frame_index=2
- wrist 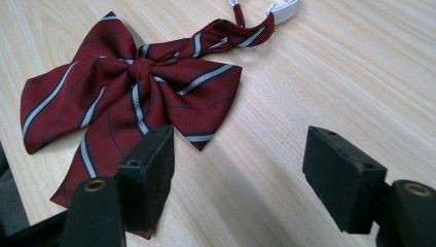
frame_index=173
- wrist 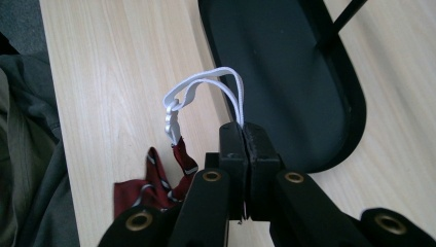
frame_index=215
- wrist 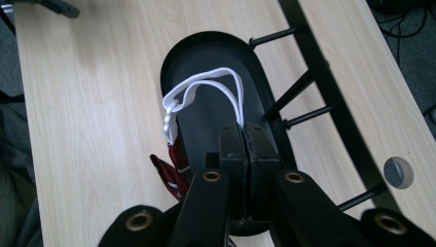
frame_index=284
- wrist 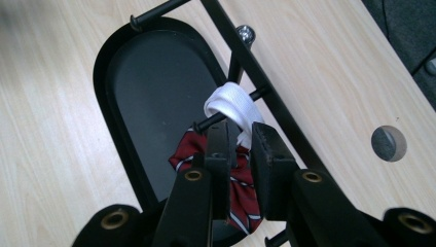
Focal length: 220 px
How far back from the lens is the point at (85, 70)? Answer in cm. 30.8 cm
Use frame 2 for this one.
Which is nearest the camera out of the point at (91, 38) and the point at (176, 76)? the point at (176, 76)
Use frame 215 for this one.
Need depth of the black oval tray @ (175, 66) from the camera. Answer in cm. 36.1 cm
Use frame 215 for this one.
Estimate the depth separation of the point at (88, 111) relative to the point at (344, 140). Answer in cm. 17.1 cm
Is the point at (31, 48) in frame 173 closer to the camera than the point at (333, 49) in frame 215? no
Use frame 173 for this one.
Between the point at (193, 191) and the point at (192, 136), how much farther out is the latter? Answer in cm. 20.9 cm
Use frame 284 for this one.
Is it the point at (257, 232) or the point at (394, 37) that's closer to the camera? the point at (257, 232)
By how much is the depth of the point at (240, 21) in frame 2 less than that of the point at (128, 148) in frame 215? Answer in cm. 16.2 cm
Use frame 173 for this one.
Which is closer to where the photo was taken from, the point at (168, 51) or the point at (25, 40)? the point at (168, 51)
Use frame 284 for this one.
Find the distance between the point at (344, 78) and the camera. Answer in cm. 31.2 cm
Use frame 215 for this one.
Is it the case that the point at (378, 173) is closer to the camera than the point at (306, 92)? yes
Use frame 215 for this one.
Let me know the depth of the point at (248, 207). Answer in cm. 8.2 cm
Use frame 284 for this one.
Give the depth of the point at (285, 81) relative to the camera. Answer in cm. 31.0 cm
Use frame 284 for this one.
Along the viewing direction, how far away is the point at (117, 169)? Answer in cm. 28.5 cm
